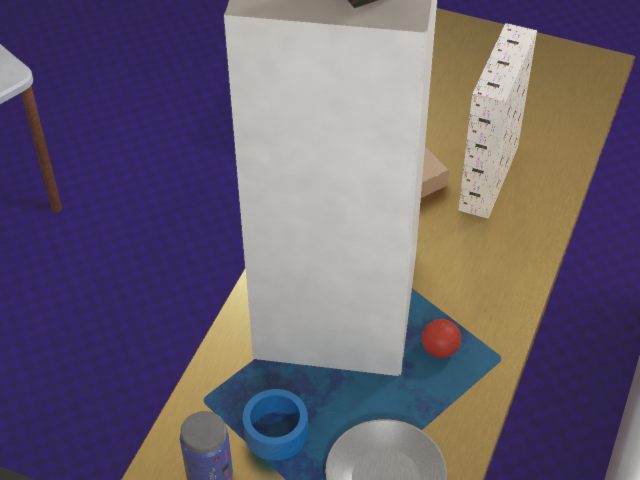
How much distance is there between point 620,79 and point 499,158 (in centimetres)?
48.2

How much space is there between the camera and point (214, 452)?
5.543 feet

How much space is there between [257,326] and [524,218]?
1.857ft

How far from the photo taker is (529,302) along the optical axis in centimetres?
200.4

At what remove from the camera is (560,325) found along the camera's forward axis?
113.29 inches

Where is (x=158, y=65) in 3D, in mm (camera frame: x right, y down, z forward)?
(-481, -520, 3528)

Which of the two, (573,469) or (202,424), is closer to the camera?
(202,424)

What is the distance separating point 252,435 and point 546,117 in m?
0.926

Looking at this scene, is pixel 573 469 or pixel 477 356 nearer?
pixel 477 356

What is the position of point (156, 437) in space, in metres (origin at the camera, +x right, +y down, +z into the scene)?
(-0.253, 0.306, 1.833)

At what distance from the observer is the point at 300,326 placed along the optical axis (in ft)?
6.055

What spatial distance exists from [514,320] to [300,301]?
400 mm

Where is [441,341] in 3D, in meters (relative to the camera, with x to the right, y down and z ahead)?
(0.194, 0.162, 1.888)

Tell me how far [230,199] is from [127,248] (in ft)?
1.014

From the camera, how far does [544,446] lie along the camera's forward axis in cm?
265.4

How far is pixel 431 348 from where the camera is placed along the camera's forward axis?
1.897 m

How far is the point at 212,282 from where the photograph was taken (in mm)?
2974

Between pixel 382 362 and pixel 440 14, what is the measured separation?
94.1cm

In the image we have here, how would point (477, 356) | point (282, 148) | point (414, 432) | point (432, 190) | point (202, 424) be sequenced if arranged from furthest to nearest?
point (432, 190)
point (477, 356)
point (414, 432)
point (202, 424)
point (282, 148)

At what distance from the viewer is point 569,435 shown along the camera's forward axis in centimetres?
267.2

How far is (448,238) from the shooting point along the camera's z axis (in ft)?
6.891

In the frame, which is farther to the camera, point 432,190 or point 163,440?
point 432,190

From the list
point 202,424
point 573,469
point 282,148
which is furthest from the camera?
point 573,469
